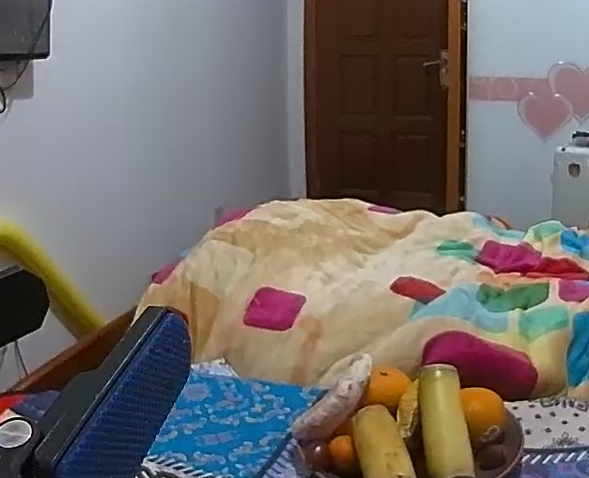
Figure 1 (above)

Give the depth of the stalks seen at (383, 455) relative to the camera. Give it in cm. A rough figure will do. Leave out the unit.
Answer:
38
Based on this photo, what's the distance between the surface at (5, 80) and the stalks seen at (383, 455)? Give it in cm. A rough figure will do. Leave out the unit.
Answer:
140
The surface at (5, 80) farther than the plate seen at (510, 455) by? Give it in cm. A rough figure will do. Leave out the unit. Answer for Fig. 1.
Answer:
92
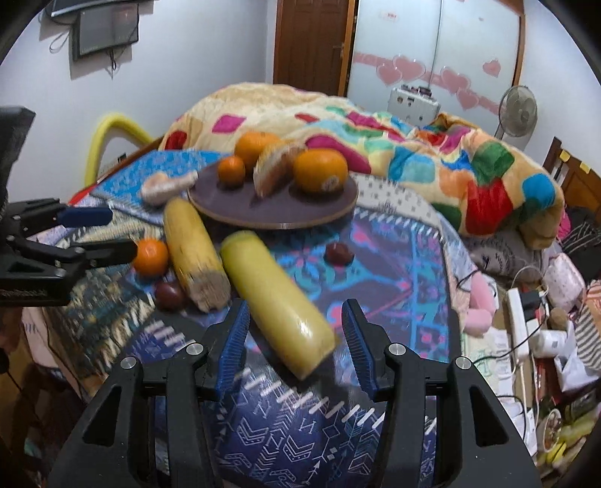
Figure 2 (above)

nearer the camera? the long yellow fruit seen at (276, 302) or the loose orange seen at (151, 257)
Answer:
long yellow fruit
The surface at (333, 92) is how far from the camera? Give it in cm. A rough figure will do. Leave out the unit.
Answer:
212
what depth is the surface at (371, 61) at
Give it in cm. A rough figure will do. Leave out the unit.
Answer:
137
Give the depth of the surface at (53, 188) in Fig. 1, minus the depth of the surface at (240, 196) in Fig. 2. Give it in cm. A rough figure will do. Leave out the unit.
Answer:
133
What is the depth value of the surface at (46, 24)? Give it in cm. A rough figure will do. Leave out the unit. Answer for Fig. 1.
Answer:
137
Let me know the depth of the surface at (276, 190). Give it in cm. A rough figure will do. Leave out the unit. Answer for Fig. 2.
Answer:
27
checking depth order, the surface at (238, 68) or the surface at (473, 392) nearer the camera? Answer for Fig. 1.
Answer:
surface at (473, 392)
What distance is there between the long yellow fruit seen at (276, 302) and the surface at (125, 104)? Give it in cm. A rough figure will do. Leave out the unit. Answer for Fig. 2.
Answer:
148
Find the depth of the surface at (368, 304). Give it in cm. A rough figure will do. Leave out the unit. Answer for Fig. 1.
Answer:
86
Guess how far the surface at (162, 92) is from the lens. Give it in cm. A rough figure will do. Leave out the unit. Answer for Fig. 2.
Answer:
109
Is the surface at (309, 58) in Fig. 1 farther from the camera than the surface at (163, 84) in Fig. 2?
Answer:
Yes
